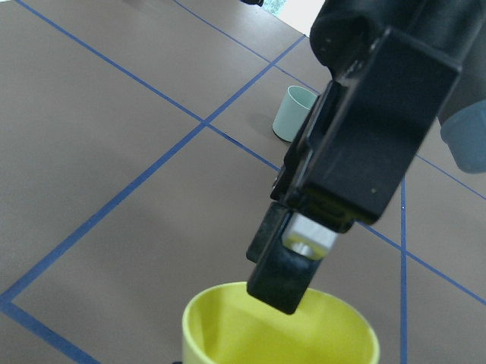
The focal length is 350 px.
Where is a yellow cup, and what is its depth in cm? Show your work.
Location: (230, 327)
Opposite edges: (182, 323), (367, 323)
Apparent span = 367 - 182 = 185 px
Real span ≈ 8.0 cm
Depth = focal length × real span / apparent span = 350 × 8.0 / 185 = 15.1 cm
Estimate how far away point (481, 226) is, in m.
0.79
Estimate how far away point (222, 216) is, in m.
0.47
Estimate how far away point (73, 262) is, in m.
0.34
